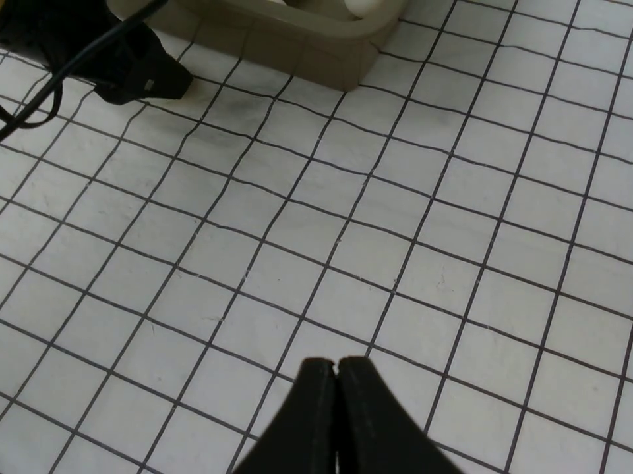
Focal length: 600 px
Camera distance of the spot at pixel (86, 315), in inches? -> 15.6 in
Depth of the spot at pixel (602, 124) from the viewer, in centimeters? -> 44.8 cm
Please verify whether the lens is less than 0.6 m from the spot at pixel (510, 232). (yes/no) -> yes
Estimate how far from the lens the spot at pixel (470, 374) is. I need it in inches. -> 14.3 in
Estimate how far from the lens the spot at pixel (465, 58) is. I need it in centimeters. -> 48.7 cm
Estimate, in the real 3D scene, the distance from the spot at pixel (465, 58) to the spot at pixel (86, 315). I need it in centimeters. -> 34.8 cm
